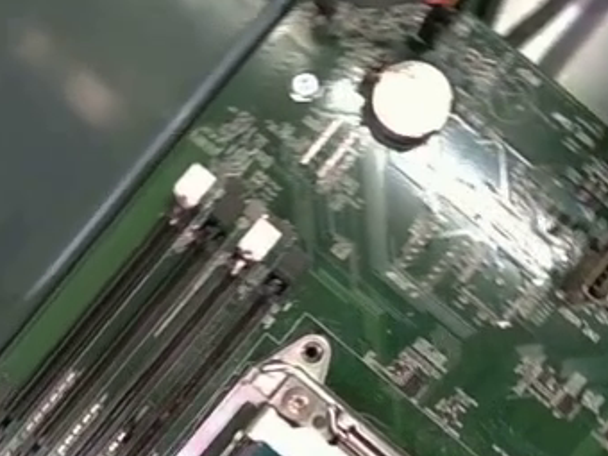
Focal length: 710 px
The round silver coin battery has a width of 2.1 cm.
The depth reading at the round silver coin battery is 18.1 cm.
